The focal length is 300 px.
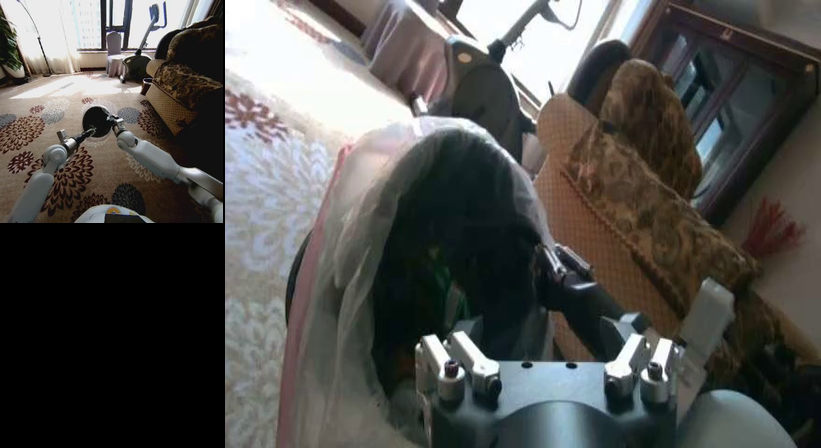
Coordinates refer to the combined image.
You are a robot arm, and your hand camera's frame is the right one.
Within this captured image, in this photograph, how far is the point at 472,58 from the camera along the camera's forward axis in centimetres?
203.4

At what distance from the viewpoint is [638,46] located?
3469 millimetres

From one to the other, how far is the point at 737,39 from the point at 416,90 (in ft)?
9.452

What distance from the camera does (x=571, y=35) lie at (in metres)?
3.335

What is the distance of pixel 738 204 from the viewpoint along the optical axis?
2794mm

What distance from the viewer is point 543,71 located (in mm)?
3399

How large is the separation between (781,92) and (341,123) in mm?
3235

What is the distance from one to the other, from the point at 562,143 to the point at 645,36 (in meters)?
2.864

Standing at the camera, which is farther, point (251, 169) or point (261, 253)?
point (251, 169)

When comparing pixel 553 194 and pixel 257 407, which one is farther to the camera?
pixel 553 194

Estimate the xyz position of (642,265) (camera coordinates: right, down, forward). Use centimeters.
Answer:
(35.0, 8.5, 92.2)

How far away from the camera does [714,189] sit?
2656 millimetres

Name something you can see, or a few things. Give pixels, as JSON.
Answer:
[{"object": "translucent grey-white bag liner", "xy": [355, 243]}]

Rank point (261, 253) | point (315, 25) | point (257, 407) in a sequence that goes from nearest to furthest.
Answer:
point (257, 407) < point (261, 253) < point (315, 25)

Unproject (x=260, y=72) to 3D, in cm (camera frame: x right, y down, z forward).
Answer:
(-101.2, -44.2, 114.3)

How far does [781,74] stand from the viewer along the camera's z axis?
253.9 centimetres

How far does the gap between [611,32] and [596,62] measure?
2.439 metres

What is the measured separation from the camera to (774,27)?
295.7 cm
